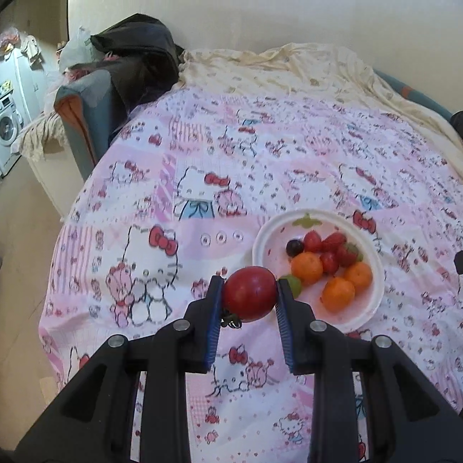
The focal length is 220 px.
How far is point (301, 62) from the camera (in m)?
1.020
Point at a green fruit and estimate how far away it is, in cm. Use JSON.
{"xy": [295, 282], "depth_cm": 25.7}
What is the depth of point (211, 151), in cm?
42.3
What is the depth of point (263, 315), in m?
0.109
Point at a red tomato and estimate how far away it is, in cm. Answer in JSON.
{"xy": [250, 291], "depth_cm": 10.4}
